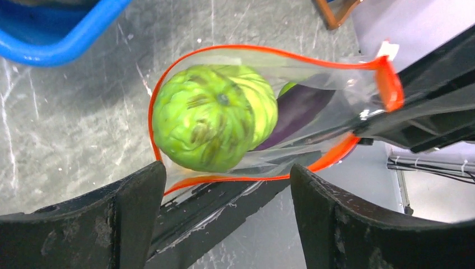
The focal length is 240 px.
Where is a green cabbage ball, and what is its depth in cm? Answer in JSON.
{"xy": [215, 114], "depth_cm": 14.4}
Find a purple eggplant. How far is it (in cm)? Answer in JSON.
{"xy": [302, 102], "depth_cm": 18.9}
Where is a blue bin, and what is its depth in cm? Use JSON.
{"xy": [48, 35], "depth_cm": 29.9}
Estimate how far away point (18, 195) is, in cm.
29.0
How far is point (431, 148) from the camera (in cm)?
19.2
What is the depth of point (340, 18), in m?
0.587
